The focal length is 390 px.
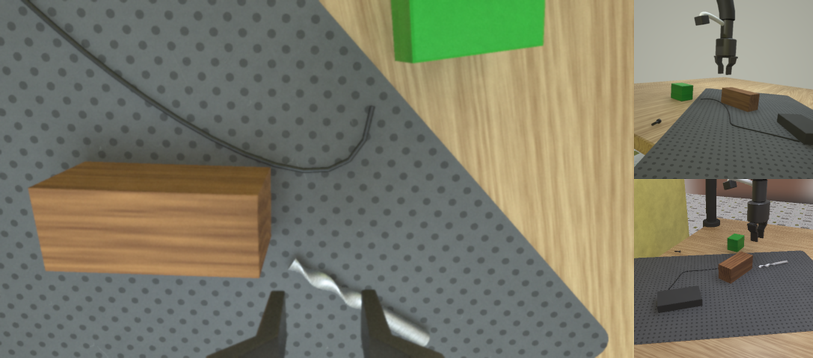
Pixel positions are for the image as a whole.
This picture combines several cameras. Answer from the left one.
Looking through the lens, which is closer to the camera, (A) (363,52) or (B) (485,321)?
(A) (363,52)

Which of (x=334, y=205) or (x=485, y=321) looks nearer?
(x=334, y=205)

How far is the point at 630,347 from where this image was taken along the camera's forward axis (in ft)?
0.921

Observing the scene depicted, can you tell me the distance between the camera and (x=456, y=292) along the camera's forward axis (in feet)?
0.878

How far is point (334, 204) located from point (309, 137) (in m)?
0.045

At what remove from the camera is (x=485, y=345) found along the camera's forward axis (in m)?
0.281

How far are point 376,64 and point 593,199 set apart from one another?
0.532 ft

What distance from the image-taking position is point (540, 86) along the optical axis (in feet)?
0.741

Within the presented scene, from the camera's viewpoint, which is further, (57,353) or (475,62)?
(57,353)

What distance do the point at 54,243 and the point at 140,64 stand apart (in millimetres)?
107

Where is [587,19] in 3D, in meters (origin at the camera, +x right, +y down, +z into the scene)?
(0.147, -0.087, 0.215)

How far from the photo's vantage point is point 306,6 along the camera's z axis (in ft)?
0.702

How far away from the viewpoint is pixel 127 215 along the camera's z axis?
0.655 ft

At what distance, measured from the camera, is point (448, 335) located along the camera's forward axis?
0.915 ft

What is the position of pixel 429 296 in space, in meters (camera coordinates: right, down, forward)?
(0.077, 0.080, 0.269)

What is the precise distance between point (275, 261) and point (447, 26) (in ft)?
0.573

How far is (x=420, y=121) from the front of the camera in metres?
0.232
